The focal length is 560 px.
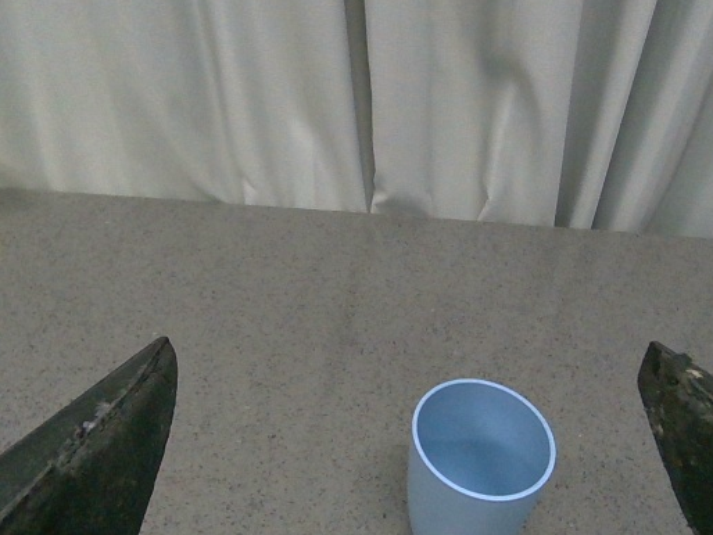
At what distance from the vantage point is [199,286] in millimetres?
565

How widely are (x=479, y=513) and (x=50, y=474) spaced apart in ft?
0.850

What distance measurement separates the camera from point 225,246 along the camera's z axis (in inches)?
24.94

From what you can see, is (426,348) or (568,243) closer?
(426,348)

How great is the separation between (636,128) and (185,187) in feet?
1.807

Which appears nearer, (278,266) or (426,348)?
(426,348)

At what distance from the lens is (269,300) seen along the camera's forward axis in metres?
0.552

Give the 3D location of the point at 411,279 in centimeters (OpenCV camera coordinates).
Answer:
(5.9, 1.3, 60.1)

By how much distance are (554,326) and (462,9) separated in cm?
33.9

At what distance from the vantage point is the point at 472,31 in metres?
0.584

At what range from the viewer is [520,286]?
0.604 m

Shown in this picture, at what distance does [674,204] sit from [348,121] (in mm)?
440

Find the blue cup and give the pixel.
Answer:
[475,485]

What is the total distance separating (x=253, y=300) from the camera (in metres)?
0.551

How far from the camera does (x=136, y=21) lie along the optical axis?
57.4 centimetres

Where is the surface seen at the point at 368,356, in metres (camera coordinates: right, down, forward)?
(0.010, 0.079, 0.492)

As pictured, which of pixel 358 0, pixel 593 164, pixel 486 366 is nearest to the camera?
pixel 486 366

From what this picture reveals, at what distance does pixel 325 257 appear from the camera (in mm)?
628
